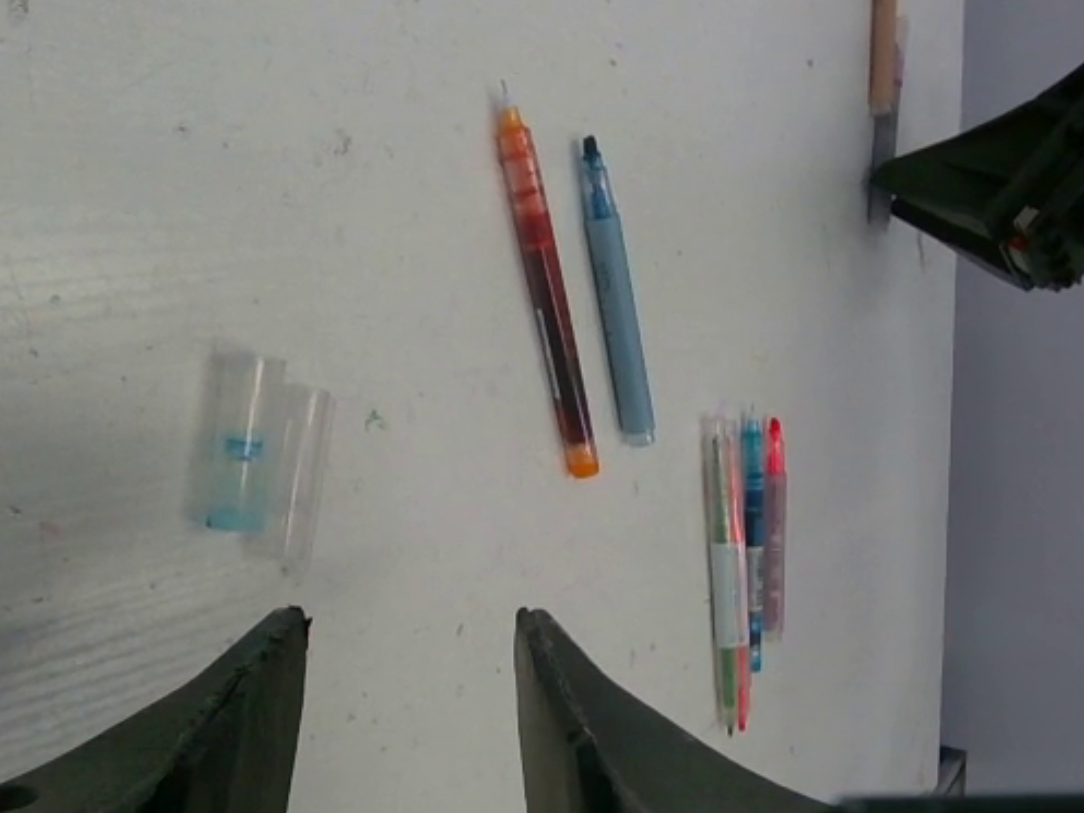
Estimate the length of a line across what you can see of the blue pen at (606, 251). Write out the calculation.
Actual size ≈ 10.4 cm
Opposite edges: (587, 139), (641, 444)
Apparent size = √((641 - 587)² + (444 - 139)²) = 310 px
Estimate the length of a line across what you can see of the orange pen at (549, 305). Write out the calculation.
Actual size ≈ 11.6 cm
Opposite edges: (506, 103), (587, 477)
Apparent size = √((587 - 506)² + (477 - 103)²) = 383 px
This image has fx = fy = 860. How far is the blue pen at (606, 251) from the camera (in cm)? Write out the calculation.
Depth = focal length × actual size / apparent size = 860 × 10.4 / 310 = 28.9 cm
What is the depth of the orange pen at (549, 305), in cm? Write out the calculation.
Depth = focal length × actual size / apparent size = 860 × 11.6 / 383 = 26.0 cm
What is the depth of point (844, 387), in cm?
47.0
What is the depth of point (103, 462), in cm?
16.8
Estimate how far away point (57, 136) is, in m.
0.157
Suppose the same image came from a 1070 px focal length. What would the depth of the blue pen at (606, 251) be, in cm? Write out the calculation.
Depth = focal length × actual size / apparent size = 1070 × 10.4 / 310 = 35.9 cm
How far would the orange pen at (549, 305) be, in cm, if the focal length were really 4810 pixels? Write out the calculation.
Depth = focal length × actual size / apparent size = 4810 × 11.6 / 383 = 145.7 cm
